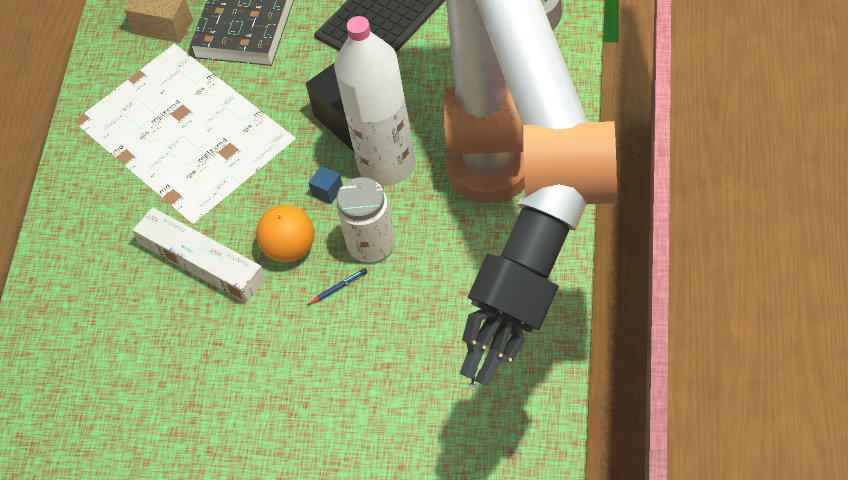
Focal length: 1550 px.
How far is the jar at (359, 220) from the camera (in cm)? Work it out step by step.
Real size ≈ 7.0 cm
Edges: (341, 225), (389, 213)
Apparent size = √((389 − 341)² + (225 − 213)²) = 49 px
Depth = focal length × real size ÷ apparent size = 1550 × 7.0 ÷ 49 = 221.4 cm
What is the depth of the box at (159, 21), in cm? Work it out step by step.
Real size ≈ 9.9 cm
Edges: (129, 21), (191, 21)
Apparent size = 191 − 129 = 62 px
Depth = focal length × real size ÷ apparent size = 1550 × 9.9 ÷ 62 = 247.5 cm
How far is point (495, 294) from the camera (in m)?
1.789
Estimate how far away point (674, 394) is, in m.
2.748
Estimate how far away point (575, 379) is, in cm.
209.4
